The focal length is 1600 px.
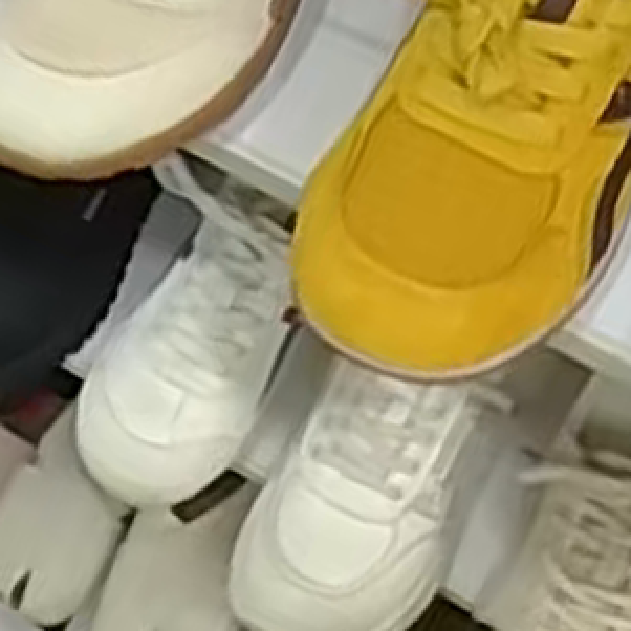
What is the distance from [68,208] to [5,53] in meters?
0.321

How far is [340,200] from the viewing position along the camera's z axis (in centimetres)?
49.5

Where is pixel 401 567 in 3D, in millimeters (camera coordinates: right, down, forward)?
(41, 121, 789)

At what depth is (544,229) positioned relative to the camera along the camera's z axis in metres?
0.499

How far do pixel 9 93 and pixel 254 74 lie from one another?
89mm

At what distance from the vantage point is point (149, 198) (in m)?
0.910

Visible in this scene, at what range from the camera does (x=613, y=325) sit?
0.538 m

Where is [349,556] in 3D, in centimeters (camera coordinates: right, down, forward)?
(1.5, 11.4, 77.2)

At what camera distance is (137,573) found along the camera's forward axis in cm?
112.9

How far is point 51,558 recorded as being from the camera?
1.160m

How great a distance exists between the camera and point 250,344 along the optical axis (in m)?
0.829

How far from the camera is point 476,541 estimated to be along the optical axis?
0.847 m

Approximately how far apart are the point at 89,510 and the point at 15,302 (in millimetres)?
344

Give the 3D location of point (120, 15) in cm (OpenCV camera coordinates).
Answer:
(-6.5, -10.0, 52.6)

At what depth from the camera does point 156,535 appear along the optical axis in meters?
1.127

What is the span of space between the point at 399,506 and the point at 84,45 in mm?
339

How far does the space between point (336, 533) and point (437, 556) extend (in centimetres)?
6.6
